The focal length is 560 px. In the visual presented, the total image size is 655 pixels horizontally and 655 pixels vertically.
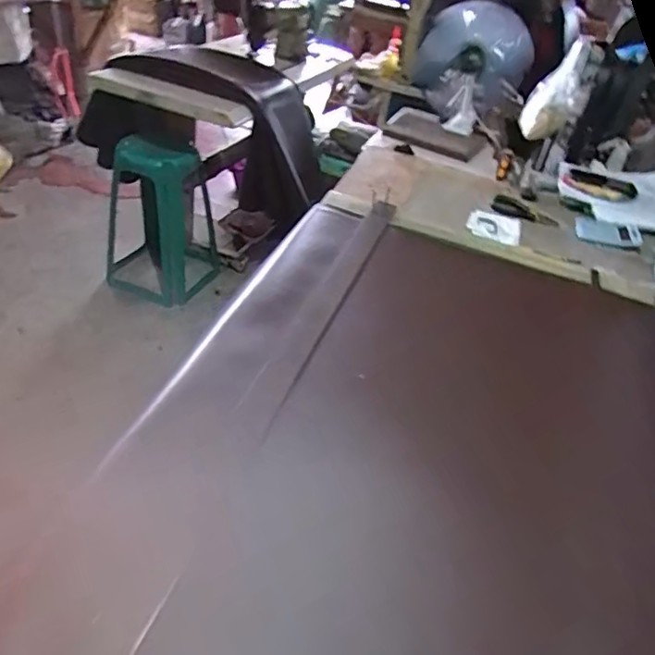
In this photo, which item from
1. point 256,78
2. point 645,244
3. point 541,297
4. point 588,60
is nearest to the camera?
point 541,297

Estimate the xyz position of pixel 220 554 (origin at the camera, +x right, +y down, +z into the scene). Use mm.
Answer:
(-123, 261, 645)

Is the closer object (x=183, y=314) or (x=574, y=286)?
(x=574, y=286)

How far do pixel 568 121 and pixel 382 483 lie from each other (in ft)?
4.751

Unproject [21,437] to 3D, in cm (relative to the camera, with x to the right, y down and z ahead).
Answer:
(-89.9, 32.3, 165.1)

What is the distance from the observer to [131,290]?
2230 mm

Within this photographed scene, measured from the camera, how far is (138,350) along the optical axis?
1.935 meters

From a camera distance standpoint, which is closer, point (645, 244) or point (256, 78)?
point (645, 244)

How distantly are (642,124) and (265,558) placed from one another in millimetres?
1660

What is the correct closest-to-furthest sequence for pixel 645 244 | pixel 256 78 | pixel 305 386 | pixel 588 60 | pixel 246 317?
pixel 305 386
pixel 246 317
pixel 645 244
pixel 588 60
pixel 256 78

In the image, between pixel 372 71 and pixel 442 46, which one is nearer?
pixel 442 46

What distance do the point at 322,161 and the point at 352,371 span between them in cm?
187.1

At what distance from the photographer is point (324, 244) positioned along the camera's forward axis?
1048mm

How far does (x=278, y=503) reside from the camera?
0.676 meters

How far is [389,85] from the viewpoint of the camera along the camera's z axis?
2.700 metres

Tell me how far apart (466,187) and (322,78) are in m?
1.253

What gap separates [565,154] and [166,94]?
49.91 inches

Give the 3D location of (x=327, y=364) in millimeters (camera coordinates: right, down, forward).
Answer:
(1, 53, 793)

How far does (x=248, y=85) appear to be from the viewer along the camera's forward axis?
2035 millimetres

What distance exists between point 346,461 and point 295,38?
2.160 metres

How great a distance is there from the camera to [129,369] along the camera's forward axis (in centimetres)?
189.3

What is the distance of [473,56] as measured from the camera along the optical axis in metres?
1.611

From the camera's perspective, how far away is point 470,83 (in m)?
1.662
